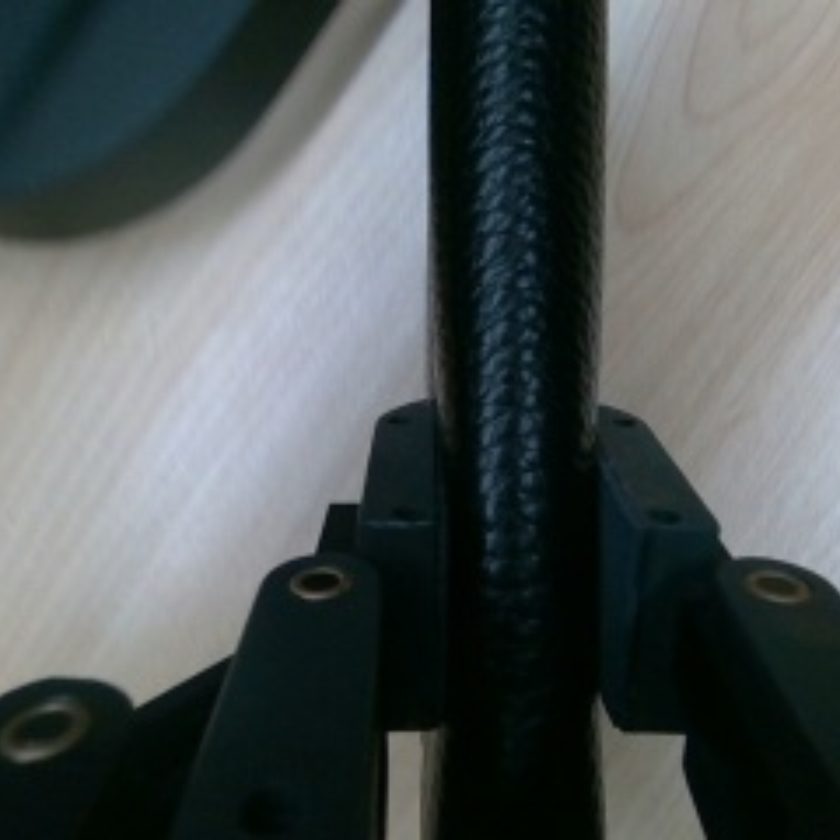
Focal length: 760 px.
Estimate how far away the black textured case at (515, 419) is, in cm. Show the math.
Physical size ≈ 1.8 cm
Endpoints: (444, 419), (594, 420)
Size in the image = √((594 - 444)² + (420 - 419)²) = 150 px
Distance from the camera = focal length × physical size / size in the image = 760 × 1.8 / 150 = 9.1 cm
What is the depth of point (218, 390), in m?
0.194
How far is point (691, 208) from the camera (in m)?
0.176
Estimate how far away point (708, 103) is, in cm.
17.7
